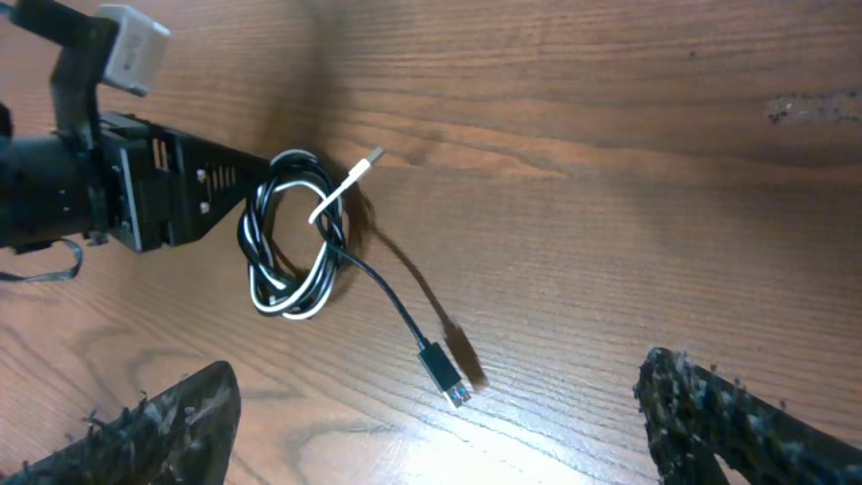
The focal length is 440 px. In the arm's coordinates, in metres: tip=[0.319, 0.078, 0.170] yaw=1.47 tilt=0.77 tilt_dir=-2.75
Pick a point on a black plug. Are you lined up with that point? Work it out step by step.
Black plug: pixel (445, 375)
Where the gripper would land if lowered straight down: (556, 366)
Error right in the image ≈ -0.064 m
Error up in the image ≈ -0.006 m
Image right, in the arm's axes = (cos(yaw), sin(yaw)) = (cos(1.47), sin(1.47)) = (0.101, 0.995)
Image up, in the arm's axes = (-sin(yaw), cos(yaw)) = (-0.995, 0.101)
Move = error right × image right + error up × image up = -0.064 × (0.101, 0.995) + (-0.006) × (-0.995, 0.101) = (0.000, -0.064) m
Goal = tip + move = (0.319, 0.078) + (0.000, -0.064) = (0.319, 0.014) m
Distance to move = √(0.000² + (-0.064)²) = 0.064 m
Lined up (within 0.02 m)? 0.064 ≥ 0.02, so no
